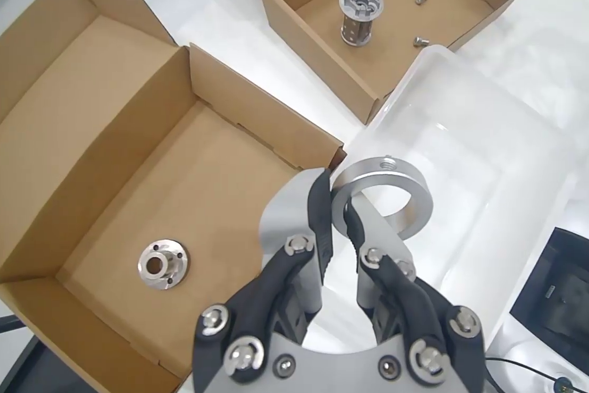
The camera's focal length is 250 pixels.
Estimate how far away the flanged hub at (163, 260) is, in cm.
28.4
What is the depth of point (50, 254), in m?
0.273
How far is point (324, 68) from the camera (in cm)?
31.7
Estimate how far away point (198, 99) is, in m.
0.340
